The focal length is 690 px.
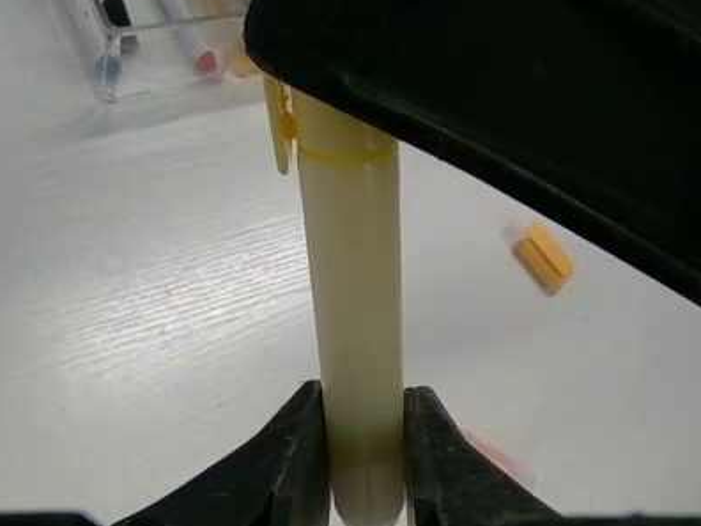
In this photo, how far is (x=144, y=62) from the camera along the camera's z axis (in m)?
0.408

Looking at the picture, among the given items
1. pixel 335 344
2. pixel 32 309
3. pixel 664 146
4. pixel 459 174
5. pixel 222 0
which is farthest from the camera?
pixel 459 174

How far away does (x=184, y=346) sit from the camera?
0.355 metres

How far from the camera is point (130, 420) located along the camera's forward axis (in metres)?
0.330

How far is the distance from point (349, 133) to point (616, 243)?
3.6 centimetres

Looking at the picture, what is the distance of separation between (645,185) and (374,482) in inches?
2.70

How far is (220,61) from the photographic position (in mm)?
412

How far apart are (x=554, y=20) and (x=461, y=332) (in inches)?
14.08

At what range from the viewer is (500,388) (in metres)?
0.415

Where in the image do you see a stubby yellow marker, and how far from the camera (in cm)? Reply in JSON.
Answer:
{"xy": [356, 261], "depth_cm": 9.4}

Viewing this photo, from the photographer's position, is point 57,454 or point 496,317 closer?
point 57,454

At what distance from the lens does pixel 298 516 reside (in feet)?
0.252

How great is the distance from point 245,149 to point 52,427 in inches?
7.35

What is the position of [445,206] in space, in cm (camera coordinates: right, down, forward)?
(6.2, -3.6, 45.4)

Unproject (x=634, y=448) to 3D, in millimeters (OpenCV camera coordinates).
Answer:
(187, 122, 436)

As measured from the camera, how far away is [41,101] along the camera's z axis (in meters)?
0.380

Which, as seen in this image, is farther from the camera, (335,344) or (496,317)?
(496,317)

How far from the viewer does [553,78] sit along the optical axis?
0.076 metres

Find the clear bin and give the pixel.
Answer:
(117, 55)
